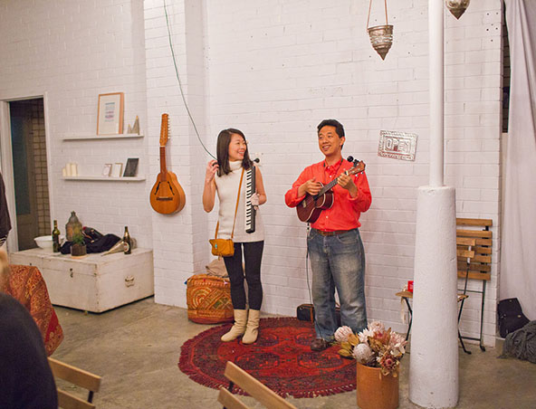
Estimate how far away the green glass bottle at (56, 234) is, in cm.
562.9
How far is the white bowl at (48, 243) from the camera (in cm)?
577.0
